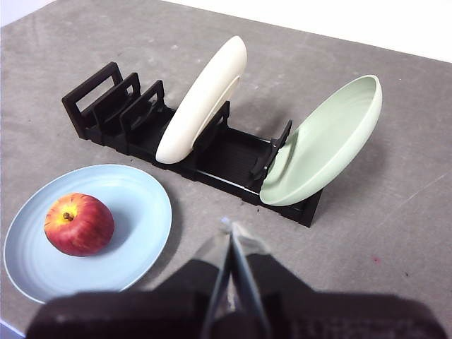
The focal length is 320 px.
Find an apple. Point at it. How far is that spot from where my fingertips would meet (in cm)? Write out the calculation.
Where the fingertips would meet: at (231, 230), depth ≈ 13.4 cm
Apple: at (78, 223), depth ≈ 35.2 cm
Forward = object depth - fingertip depth = 35.2 - 13.4 = 21.8 cm
Right of the fingertips ≈ -16.8 cm
Down from the fingertips ≈ 3.5 cm
Total distance = sqrt(forward^2 + right^2 + down^2) = sqrt(21.8^2 + (-16.8)^2 + 3.5^2) = 27.7 cm
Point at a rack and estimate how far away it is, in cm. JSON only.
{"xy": [226, 159], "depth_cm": 50.1}
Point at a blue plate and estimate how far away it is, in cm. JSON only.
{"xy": [135, 212], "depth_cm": 43.3}
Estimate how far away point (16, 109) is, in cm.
57.9
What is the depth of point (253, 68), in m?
0.670
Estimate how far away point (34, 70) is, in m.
0.656
